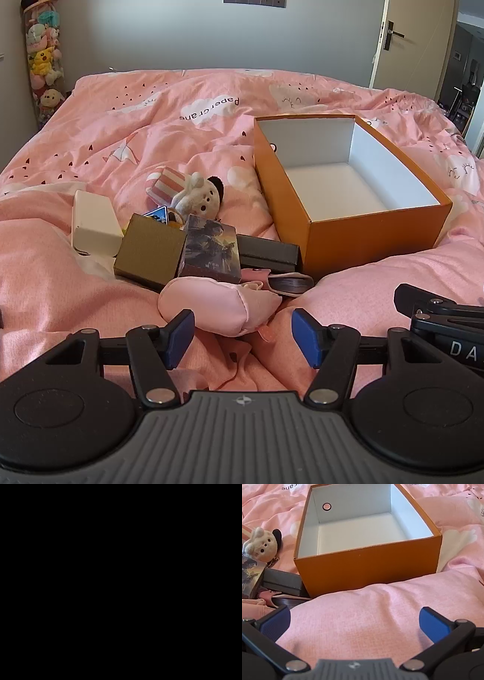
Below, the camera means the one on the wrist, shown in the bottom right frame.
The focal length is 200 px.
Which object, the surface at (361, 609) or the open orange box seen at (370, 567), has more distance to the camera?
The open orange box seen at (370, 567)
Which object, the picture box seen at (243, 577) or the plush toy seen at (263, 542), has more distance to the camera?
The plush toy
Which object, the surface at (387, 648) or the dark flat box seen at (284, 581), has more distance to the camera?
The dark flat box seen at (284, 581)
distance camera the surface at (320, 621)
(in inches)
7.5 in
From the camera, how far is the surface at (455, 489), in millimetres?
746 mm
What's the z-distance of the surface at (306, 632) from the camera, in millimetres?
180 mm
